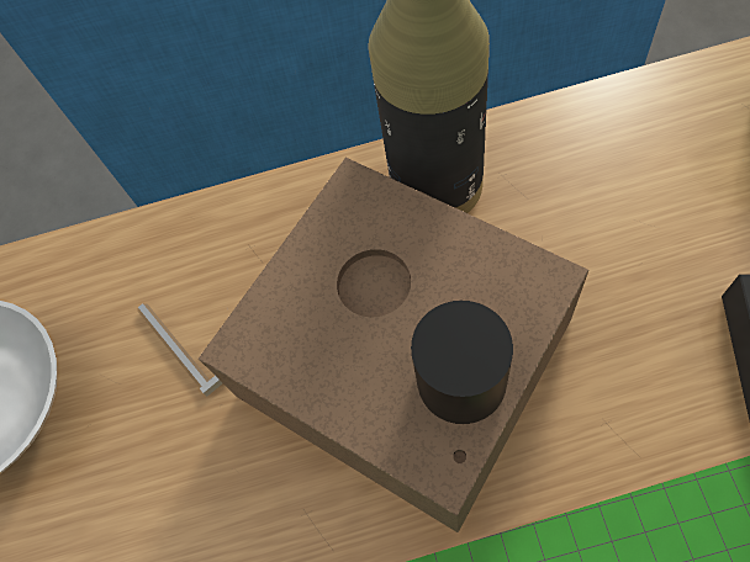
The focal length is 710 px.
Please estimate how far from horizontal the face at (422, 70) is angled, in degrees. 65
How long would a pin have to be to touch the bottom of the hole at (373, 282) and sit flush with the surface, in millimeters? 7
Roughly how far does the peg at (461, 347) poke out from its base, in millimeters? 46
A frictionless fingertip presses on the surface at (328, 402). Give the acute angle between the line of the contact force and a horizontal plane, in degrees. 90
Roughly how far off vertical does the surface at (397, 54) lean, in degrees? 25
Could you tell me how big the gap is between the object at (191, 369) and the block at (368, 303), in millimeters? 6
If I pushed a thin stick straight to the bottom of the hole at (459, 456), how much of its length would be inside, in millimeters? 4
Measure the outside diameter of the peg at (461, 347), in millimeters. 43
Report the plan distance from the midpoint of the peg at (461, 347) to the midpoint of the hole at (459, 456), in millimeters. 36
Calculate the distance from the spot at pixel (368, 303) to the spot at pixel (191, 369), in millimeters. 127
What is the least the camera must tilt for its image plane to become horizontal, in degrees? 26
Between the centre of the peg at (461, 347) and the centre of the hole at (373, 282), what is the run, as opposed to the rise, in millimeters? 69
